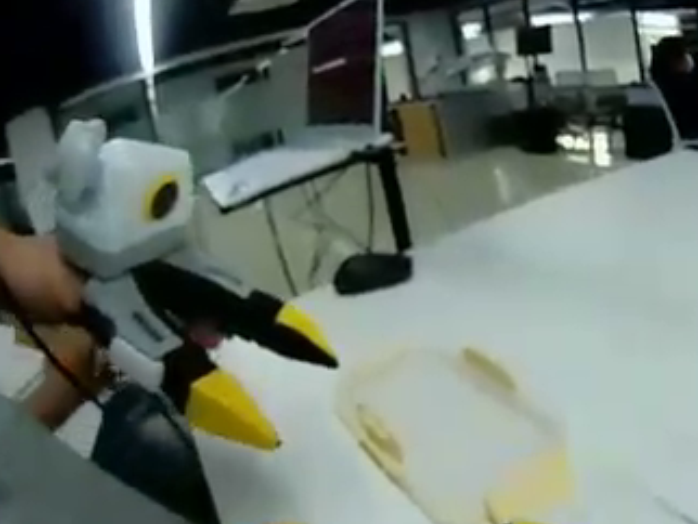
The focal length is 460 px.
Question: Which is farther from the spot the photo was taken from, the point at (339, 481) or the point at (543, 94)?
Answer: The point at (543, 94).

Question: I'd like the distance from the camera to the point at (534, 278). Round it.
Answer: ~19 inches.

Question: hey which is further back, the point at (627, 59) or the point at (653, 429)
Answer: The point at (627, 59).

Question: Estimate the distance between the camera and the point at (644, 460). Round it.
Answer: ~9 inches.

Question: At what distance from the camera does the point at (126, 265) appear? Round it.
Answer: ~9 inches.

